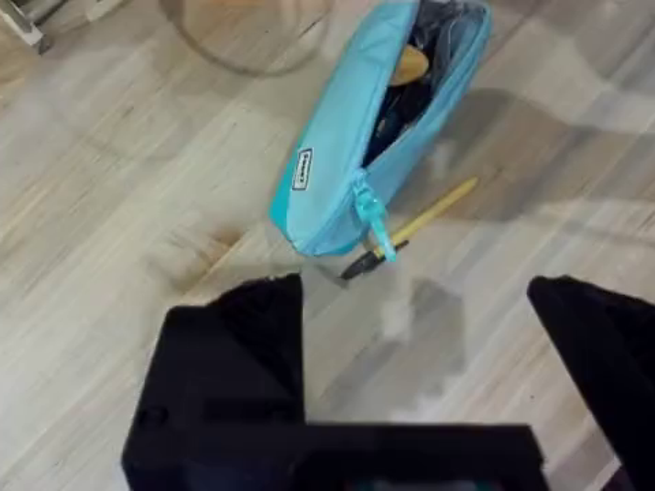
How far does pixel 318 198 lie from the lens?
356 millimetres

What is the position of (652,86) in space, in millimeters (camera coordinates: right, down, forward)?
(299, -146, 473)

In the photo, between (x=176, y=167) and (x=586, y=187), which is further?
(x=586, y=187)

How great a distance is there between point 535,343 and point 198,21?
40.5cm

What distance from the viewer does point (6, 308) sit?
390 millimetres

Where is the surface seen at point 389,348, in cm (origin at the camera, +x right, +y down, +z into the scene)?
(5.1, 8.6, 41.7)

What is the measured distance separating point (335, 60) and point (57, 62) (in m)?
0.240

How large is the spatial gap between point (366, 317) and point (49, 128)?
31.2cm

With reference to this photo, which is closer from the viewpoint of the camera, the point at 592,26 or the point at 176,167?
the point at 176,167

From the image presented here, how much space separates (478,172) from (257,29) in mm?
233

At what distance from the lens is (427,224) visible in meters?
0.434

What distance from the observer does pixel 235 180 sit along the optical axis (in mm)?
422

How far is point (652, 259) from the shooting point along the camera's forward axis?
1.478 ft

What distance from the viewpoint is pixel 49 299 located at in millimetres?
394

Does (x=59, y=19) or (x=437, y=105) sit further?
(x=59, y=19)

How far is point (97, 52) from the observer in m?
0.424

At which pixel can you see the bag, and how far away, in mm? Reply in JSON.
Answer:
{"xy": [340, 169], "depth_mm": 339}

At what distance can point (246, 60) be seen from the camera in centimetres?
43.6
